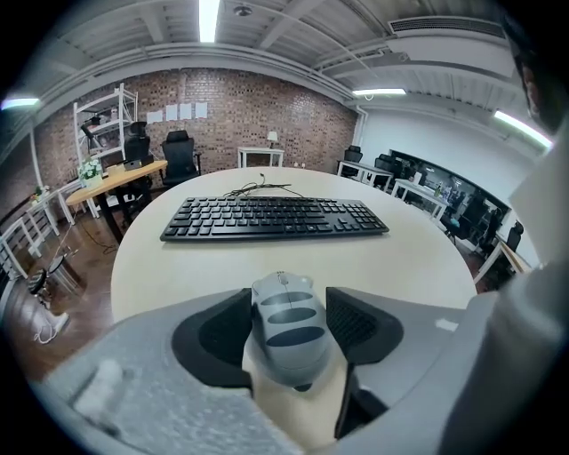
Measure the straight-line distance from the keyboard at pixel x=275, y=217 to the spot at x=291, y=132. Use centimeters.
337.0 cm
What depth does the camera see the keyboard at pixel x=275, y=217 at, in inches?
9.4 in
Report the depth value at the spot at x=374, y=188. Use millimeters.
665 mm
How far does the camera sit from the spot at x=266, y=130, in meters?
2.543 m
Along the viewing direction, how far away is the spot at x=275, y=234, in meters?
0.206 m
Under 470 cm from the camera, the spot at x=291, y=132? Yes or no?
yes
